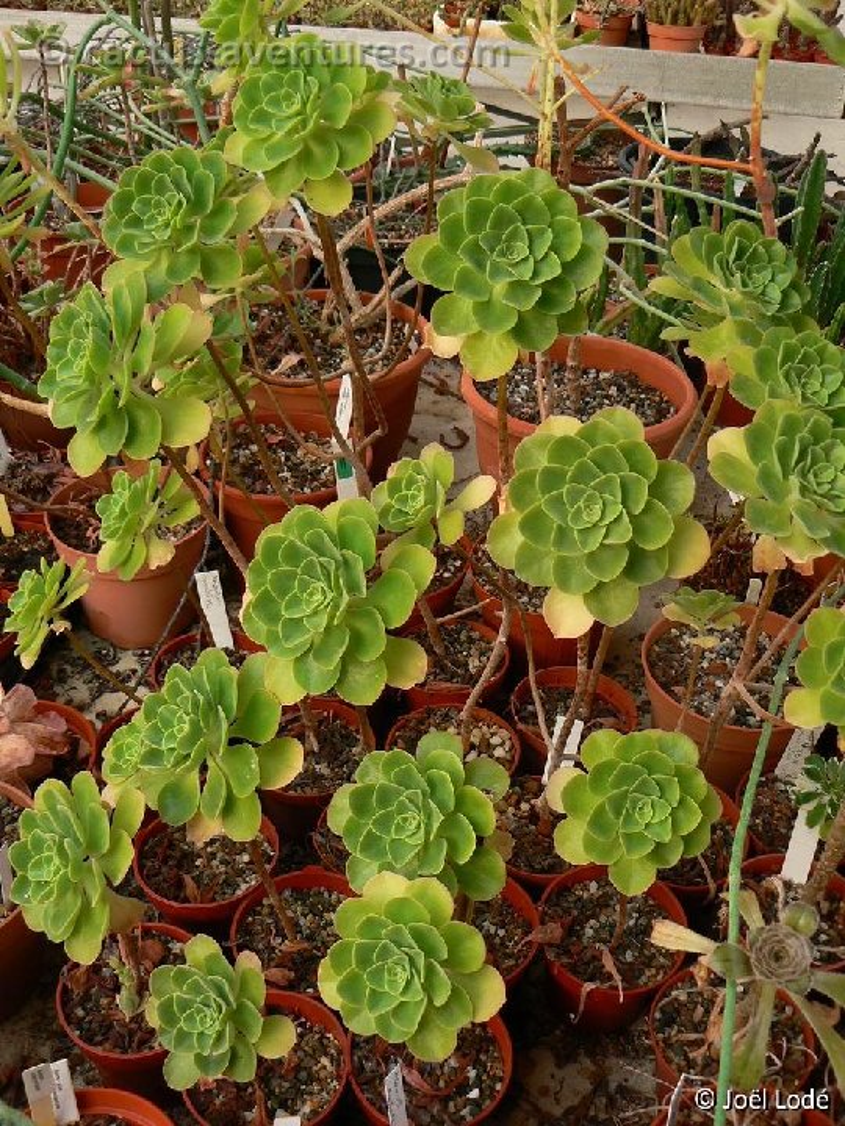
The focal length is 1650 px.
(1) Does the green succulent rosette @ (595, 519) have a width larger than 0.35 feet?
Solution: yes
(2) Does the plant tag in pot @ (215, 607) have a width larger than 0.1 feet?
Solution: no
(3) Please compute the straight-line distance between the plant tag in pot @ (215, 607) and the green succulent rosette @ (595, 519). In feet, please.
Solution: about 1.6 feet
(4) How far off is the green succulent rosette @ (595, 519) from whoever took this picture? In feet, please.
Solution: about 3.3 feet
